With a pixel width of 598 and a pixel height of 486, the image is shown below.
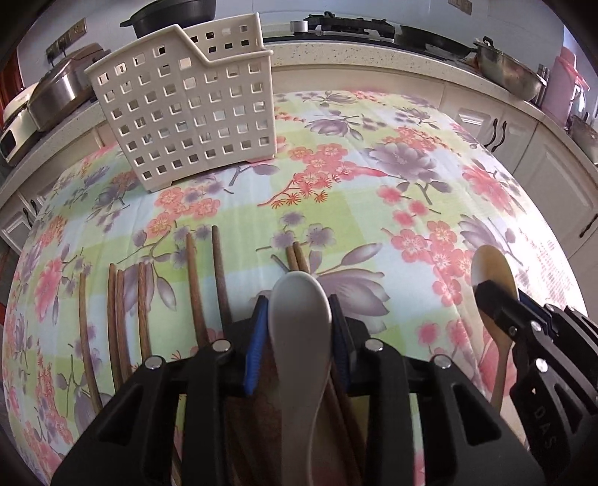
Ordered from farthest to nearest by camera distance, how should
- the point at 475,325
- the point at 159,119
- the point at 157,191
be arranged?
the point at 157,191, the point at 159,119, the point at 475,325

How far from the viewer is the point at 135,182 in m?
0.212

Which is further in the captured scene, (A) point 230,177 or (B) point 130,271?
(A) point 230,177

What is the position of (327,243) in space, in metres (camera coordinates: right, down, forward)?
(0.020, -0.002, 0.157)

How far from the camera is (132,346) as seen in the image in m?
0.114

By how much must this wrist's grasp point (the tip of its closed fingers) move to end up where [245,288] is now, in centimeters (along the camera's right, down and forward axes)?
(-3.2, -0.8, 0.9)

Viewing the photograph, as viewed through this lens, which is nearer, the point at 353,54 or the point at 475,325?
the point at 475,325

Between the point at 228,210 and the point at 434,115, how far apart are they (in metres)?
0.380

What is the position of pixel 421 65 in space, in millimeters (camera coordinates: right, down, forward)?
(233, -339, 287)

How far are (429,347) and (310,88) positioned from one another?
0.402 m

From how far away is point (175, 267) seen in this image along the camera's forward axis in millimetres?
149

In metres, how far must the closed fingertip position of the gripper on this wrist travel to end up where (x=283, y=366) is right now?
0.039

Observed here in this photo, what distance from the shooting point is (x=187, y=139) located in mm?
167

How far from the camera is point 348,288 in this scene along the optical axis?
13.8 centimetres

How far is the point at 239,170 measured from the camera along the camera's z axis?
0.678ft

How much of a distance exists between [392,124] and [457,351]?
0.283 meters

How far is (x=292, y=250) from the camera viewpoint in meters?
0.154

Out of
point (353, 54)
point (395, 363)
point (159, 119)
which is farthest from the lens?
point (353, 54)

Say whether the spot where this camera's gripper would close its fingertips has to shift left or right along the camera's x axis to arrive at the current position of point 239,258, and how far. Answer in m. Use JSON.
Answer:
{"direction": "left", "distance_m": 0.039}

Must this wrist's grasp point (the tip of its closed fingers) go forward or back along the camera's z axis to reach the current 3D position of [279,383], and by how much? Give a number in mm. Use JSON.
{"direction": "back", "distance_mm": 33}

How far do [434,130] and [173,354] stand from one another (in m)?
0.396

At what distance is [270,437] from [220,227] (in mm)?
146

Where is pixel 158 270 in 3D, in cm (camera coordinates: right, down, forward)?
(-10.3, 1.8, 14.8)

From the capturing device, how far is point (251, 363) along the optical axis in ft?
0.244

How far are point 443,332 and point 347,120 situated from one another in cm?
26.7

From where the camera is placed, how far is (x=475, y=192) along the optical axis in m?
0.190

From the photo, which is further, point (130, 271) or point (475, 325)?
point (130, 271)
